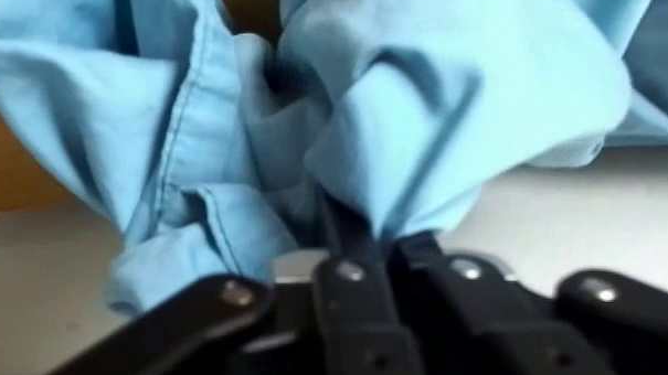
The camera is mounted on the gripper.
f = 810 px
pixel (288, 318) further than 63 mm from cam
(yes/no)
yes
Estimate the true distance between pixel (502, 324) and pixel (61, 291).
approx. 42.5 cm
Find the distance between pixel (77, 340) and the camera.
approx. 46.1 cm
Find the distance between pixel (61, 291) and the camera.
approx. 48.9 cm
